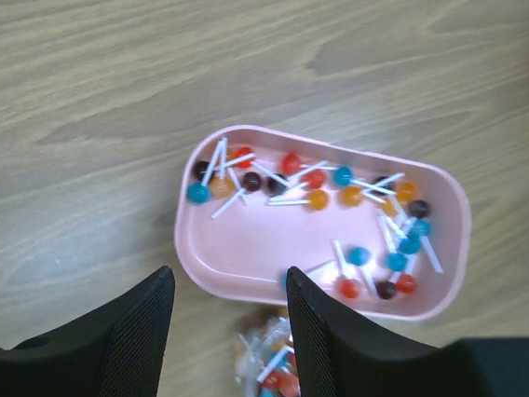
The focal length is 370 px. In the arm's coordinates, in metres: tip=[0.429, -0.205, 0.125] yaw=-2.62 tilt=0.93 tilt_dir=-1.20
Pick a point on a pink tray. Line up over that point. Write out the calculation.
Pink tray: pixel (237, 253)
Going straight down, the gripper lands at: (204, 261)
Offset right in the picture ~ 0.024 m
Offset up in the picture ~ 0.005 m
Picture right, in the arm's axes = (cos(yaw), sin(yaw)) = (cos(-2.62), sin(-2.62)) = (-0.867, -0.498)
Picture up, in the arm's axes = (-sin(yaw), cos(yaw)) = (0.498, -0.867)
Move = offset right * picture right + offset up * picture up = 0.024 * (-0.867, -0.498) + 0.005 * (0.498, -0.867) = (-0.018, -0.016) m
New position = tip + move = (0.429, -0.205) + (-0.018, -0.016) = (0.411, -0.221) m
Length of the move = sqrt((-0.018)**2 + (-0.016)**2) = 0.024 m
Lined up before the move (within 0.02 m)? 0.024 >= 0.02, so no
